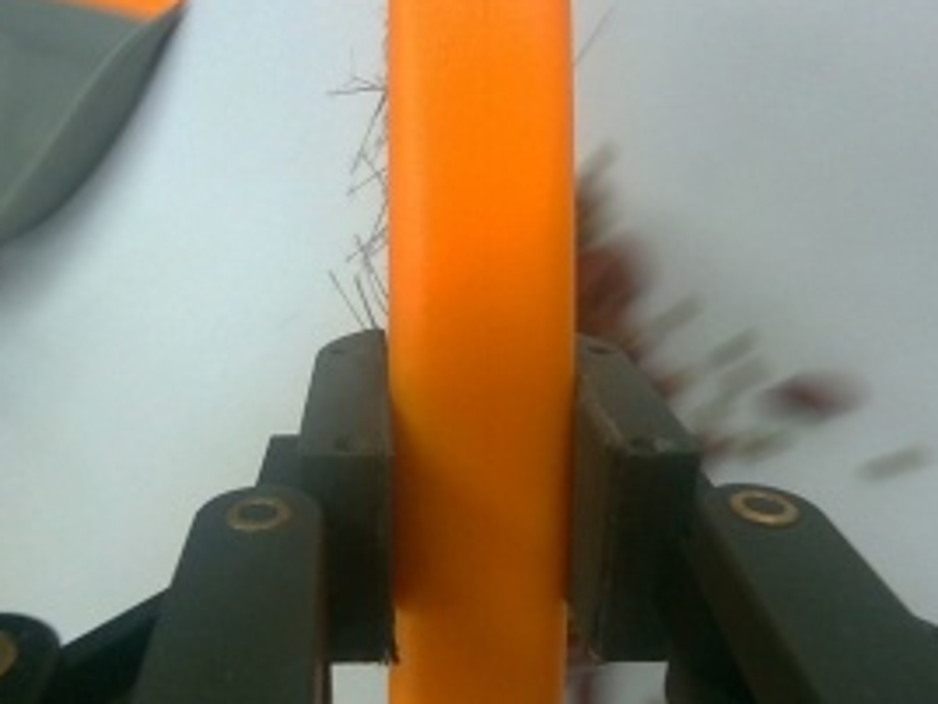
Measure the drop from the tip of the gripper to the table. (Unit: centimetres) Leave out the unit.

8.2

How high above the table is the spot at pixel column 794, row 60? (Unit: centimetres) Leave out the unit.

0.0

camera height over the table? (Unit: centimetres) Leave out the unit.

18.1

